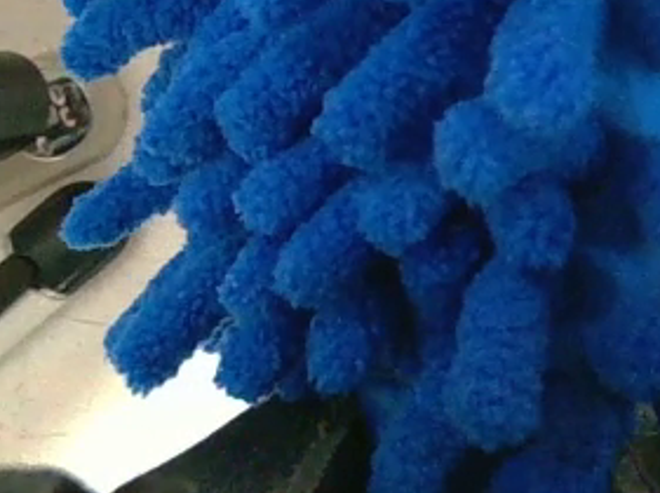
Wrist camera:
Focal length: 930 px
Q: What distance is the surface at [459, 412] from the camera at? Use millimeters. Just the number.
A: 81
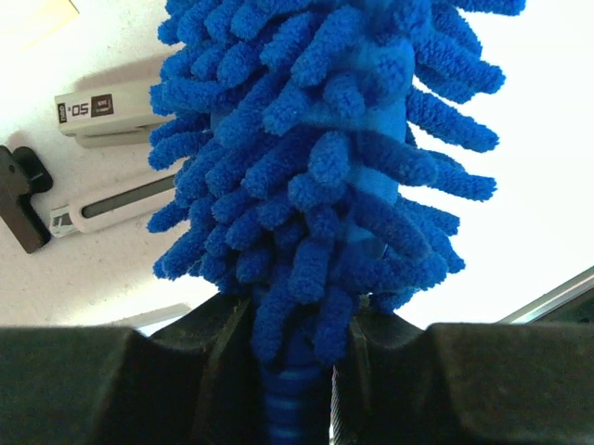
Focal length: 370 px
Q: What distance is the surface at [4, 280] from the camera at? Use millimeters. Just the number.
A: 265
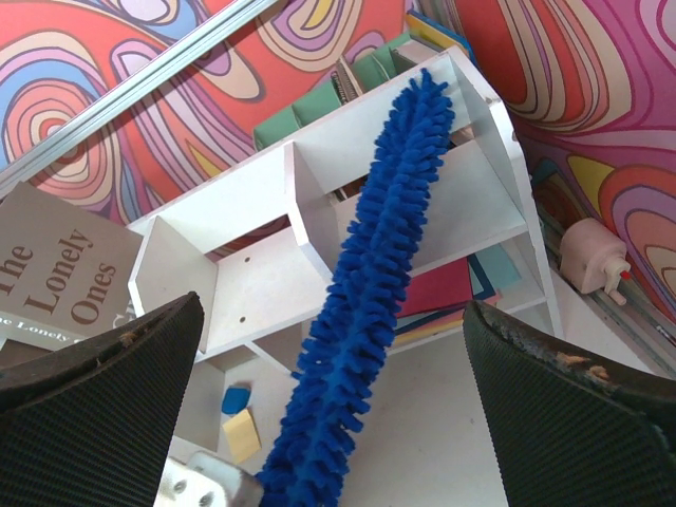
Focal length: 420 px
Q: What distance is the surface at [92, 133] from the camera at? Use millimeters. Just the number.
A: 698
